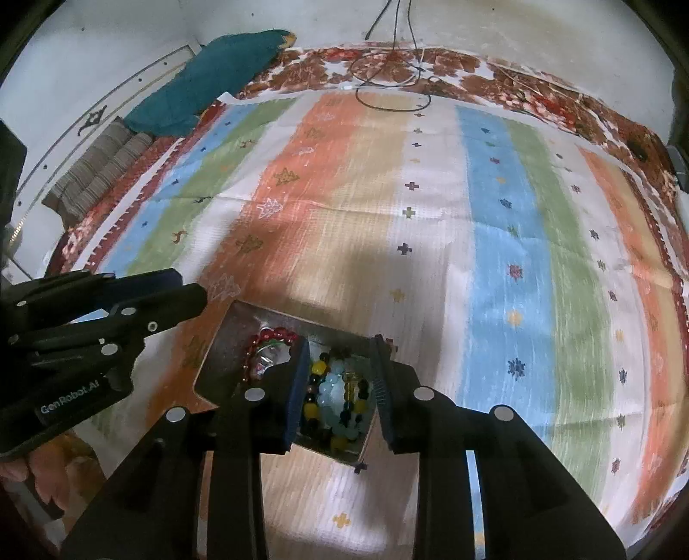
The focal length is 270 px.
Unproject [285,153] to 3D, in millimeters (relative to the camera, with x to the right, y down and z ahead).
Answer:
(-101, -223, 416)

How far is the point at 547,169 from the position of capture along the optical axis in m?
0.357

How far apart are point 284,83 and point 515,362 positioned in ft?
2.814

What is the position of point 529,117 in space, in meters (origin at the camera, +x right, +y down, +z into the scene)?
(0.483, -0.427, 0.458)

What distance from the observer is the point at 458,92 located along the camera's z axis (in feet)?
1.678

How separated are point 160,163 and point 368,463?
72.5 cm

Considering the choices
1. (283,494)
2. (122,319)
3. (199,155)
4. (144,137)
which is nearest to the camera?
(122,319)

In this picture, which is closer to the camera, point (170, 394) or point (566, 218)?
point (170, 394)

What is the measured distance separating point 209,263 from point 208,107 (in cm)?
58.4

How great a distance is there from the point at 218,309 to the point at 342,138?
352mm

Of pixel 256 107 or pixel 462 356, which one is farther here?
pixel 256 107

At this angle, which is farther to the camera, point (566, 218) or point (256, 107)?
point (256, 107)

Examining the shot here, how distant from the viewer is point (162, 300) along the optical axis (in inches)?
4.06

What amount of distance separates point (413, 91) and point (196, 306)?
68.3cm

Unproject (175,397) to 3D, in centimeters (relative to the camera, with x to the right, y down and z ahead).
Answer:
(-18.1, 12.4, 22.3)

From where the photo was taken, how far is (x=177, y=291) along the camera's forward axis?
4.44 inches

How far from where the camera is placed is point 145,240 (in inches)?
14.20

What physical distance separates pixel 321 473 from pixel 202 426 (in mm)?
177

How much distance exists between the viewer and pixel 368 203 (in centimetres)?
33.8

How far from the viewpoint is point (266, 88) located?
24.40 inches

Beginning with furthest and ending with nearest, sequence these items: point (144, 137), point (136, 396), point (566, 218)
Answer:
point (144, 137), point (566, 218), point (136, 396)

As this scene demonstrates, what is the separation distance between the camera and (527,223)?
29.5 cm

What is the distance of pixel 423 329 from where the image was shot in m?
0.248
